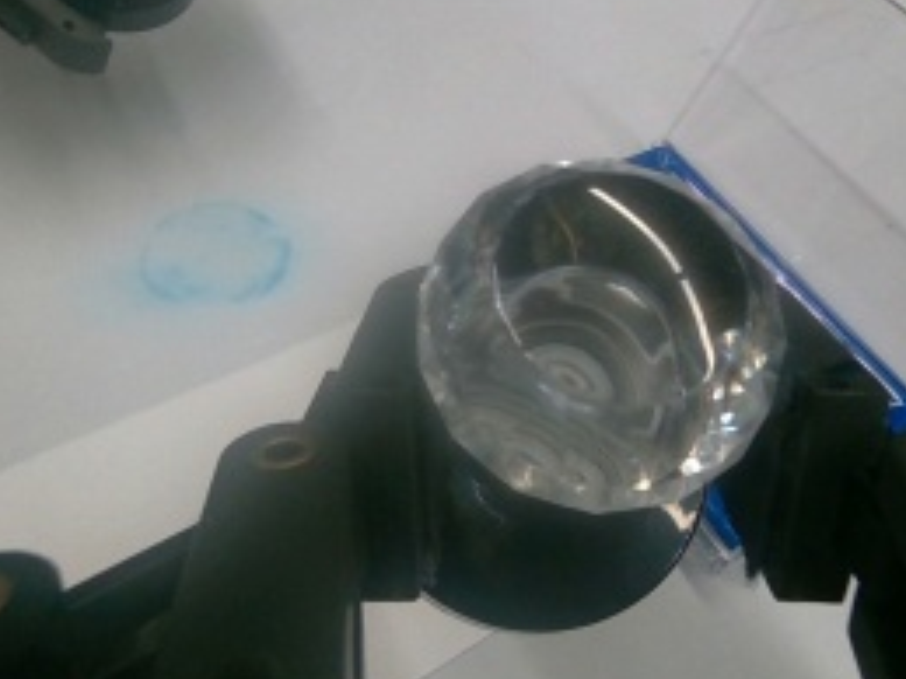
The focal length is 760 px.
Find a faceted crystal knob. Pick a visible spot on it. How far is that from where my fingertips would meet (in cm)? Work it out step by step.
Where the fingertips would meet: at (572, 366), depth ~ 11.2 cm
Faceted crystal knob: at (599, 323), depth ~ 9.2 cm
Ahead = object depth - fingertip depth = 9.2 - 11.2 = -2.0 cm
Right of the fingertips ~ 0.2 cm
Down from the fingertips ~ -0.7 cm
Distance = sqrt(ahead**2 + right**2 + down**2) = sqrt((-2.0)**2 + 0.2**2 + (-0.7)**2) = 2.1 cm
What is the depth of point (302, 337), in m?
0.240
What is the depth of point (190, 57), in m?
0.310
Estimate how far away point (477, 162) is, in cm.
29.5
